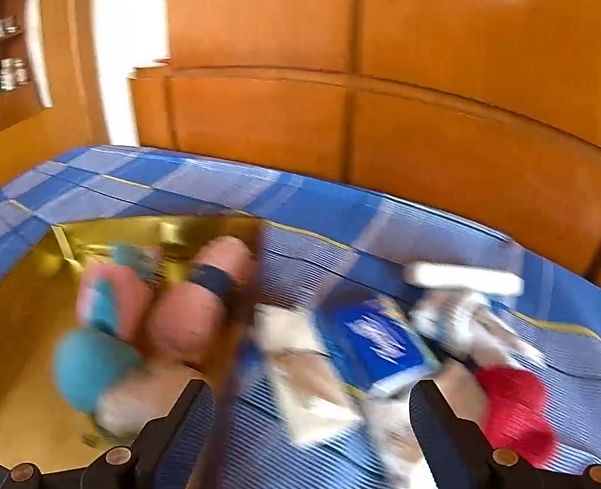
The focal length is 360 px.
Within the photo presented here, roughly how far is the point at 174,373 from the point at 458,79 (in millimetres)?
409

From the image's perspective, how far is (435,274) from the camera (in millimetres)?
278

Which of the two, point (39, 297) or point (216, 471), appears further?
point (39, 297)

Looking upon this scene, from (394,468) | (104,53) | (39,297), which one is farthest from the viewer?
(104,53)

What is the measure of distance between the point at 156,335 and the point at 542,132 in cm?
43.9

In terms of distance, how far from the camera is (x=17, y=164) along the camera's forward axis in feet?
4.28

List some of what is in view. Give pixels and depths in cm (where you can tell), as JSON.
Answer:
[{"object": "shelf niche", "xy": [0, 28]}, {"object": "dark band", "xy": [212, 278]}, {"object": "gold tray", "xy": [23, 365], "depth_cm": 24.8}, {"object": "blue packet", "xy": [371, 341], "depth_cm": 24.1}, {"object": "teal plush", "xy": [93, 365], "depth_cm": 19.2}]

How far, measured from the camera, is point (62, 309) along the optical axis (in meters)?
0.31

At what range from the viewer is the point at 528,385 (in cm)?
17.8

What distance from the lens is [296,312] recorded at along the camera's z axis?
0.881 ft

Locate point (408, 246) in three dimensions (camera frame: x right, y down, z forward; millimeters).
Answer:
(118, 1, 382)

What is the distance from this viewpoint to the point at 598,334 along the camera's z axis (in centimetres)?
25.9

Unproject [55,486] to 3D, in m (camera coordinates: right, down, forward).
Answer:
(-0.061, 0.055, 0.056)

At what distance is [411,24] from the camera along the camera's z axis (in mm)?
352

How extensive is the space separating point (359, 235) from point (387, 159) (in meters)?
0.13

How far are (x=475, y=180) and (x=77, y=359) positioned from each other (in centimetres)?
45.0

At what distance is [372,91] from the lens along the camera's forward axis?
42.8cm

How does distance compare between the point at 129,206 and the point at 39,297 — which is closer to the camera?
the point at 39,297
